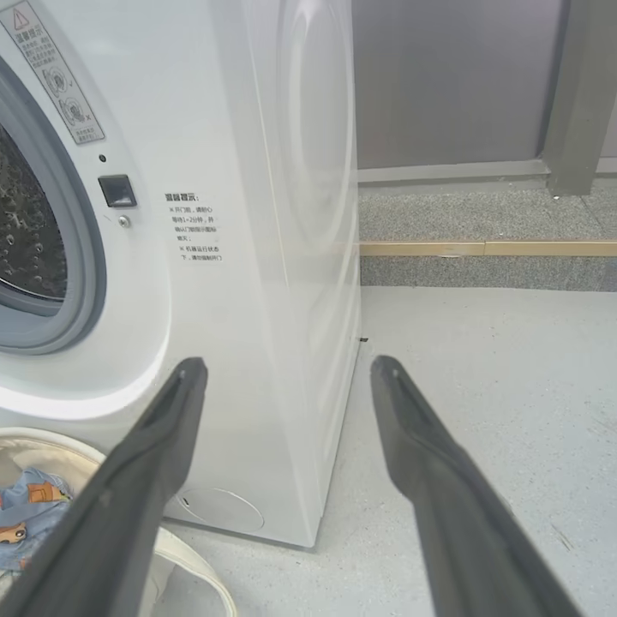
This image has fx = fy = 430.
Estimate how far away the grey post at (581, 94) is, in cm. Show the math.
True size ≈ 12.9 cm
Endpoints: (556, 90), (615, 100)
Apparent size = √((615 - 556)² + (100 - 90)²) = 60 px
Depth = focal length × true size / apparent size = 430 × 12.9 / 60 = 92.5 cm
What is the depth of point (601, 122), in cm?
89.4
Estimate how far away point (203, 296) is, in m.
0.300
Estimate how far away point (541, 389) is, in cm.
68.4
